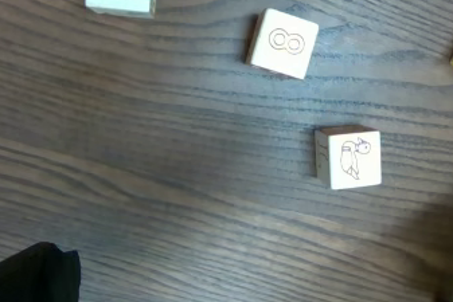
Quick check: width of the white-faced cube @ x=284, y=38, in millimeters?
31 mm.
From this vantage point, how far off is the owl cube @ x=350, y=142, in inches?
9.4 in.
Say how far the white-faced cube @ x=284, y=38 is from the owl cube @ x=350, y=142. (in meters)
0.067 m.
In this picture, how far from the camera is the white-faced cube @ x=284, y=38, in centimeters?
22.6 cm.
